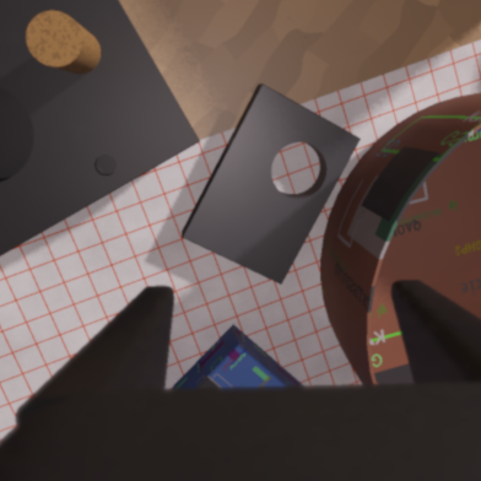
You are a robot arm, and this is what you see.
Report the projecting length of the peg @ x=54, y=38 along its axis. 5 centimetres
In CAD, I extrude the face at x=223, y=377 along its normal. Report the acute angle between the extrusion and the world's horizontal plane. 90 degrees
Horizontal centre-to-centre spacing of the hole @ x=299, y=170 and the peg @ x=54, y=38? 13 centimetres
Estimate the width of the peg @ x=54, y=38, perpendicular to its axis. 2 centimetres
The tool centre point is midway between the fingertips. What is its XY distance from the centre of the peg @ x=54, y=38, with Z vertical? 9 centimetres
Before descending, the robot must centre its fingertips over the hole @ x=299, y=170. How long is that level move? 5 centimetres
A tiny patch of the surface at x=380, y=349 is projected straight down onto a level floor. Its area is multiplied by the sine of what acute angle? 90 degrees
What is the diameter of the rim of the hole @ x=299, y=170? 3 centimetres
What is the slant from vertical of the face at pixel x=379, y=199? 1 degree
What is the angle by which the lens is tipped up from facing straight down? 16 degrees
